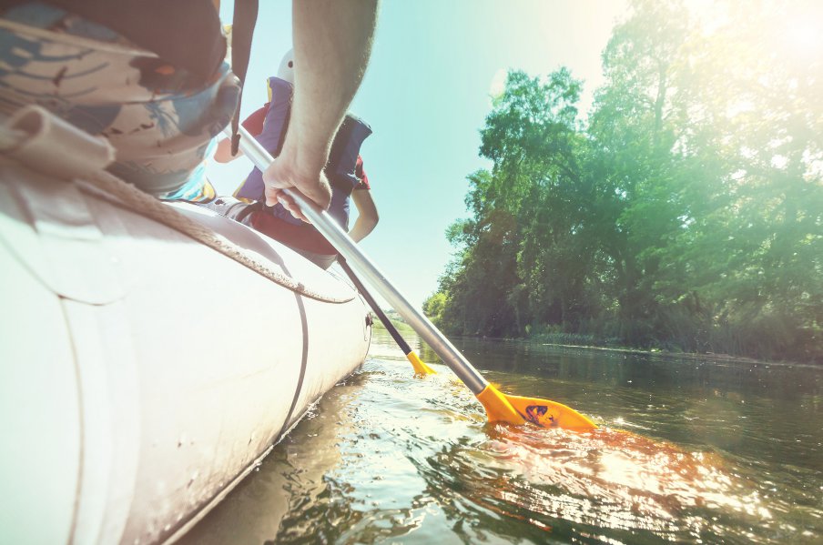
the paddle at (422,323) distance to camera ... 89.1 cm
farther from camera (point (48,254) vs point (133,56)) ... point (133,56)
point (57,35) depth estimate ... 34.9 cm
